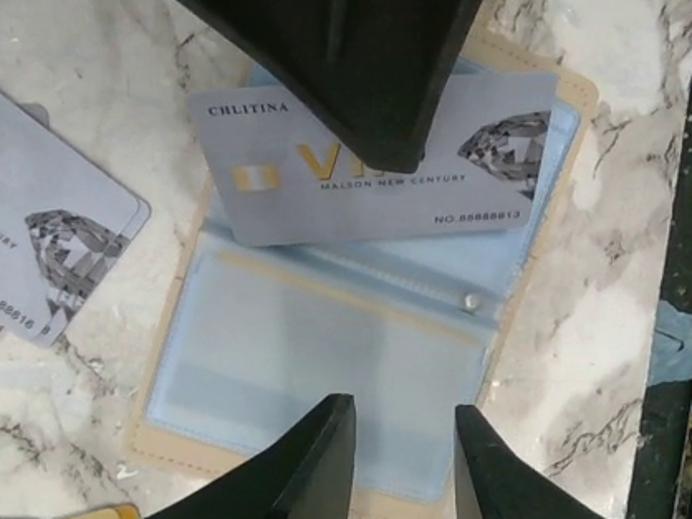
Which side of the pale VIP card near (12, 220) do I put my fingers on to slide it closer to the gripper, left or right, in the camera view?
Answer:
Left
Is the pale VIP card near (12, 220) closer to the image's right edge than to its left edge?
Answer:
No
